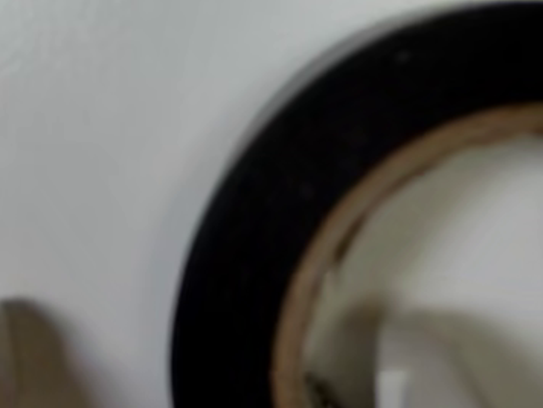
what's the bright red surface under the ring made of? Surface is whitish-grey, not red.
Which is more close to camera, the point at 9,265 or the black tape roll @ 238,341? the black tape roll @ 238,341
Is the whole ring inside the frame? No, it's cut off by the edge of the photo.
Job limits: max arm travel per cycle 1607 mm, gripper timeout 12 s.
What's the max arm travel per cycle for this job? Max arm travel per cycle is 1607 mm.
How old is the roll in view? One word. Unknown
